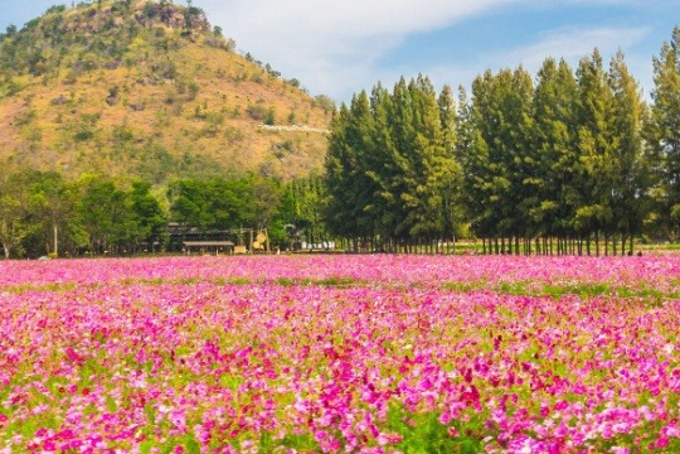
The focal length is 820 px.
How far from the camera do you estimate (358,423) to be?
22.6 feet

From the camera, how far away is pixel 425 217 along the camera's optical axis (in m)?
68.7

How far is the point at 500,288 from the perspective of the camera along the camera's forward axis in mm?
22176

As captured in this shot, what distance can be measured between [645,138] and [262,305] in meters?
43.8

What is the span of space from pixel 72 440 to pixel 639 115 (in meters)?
60.2

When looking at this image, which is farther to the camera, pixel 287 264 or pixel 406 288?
pixel 287 264

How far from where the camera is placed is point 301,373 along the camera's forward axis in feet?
29.8

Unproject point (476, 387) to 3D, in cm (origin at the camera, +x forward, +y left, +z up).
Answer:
(787, -125, -149)

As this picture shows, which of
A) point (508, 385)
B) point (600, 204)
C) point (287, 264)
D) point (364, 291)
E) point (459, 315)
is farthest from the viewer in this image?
point (600, 204)

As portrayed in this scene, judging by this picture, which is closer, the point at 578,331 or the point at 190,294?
the point at 578,331

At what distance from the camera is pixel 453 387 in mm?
7963

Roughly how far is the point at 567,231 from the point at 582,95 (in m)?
9.37

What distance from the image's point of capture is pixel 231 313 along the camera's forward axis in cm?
1450

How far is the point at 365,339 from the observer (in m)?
11.2

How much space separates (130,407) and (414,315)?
22.0ft

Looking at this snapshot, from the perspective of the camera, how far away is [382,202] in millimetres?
72634

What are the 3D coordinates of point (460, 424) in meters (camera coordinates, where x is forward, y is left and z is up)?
(7.26, -1.02, -1.68)

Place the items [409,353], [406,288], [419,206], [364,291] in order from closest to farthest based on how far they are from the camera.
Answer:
[409,353]
[364,291]
[406,288]
[419,206]

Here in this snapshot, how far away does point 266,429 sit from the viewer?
706 cm

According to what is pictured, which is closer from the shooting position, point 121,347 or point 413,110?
point 121,347

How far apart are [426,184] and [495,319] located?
5529cm

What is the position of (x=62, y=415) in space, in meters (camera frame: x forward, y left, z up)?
(7.54, 2.57, -1.74)

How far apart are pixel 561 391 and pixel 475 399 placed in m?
1.05
